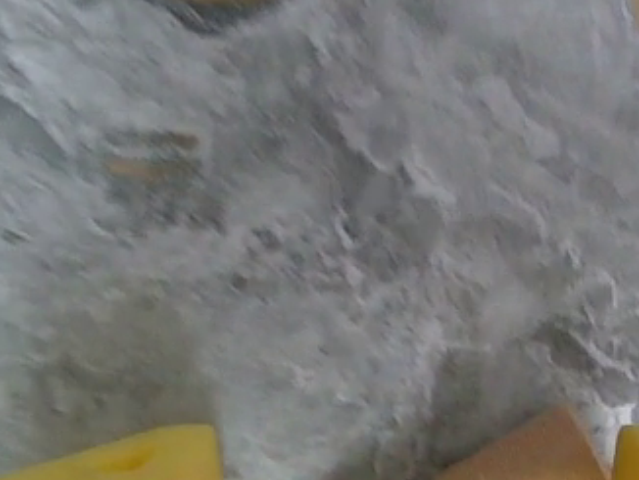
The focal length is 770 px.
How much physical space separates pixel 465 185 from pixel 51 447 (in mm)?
58

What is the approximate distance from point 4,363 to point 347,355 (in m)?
0.039

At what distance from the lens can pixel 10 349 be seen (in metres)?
0.093

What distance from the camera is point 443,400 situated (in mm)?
98

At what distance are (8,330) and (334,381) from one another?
0.125 feet

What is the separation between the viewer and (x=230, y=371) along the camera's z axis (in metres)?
0.096

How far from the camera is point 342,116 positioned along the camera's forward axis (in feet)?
0.294

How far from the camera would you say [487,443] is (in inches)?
3.95

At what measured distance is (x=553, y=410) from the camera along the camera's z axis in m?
0.100

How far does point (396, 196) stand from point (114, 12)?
1.49 inches

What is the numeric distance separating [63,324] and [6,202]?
0.015 m

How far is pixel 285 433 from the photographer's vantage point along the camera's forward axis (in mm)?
98

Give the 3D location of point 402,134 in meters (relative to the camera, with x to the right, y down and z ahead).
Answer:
(0.010, -0.013, 0.090)

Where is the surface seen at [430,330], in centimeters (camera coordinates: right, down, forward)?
(1.4, 1.1, 9.6)

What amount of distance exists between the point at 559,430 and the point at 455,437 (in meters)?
0.014

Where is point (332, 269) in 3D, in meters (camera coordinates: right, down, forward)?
(0.002, 0.003, 0.094)

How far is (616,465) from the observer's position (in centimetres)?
9.0

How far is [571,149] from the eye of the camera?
92 millimetres
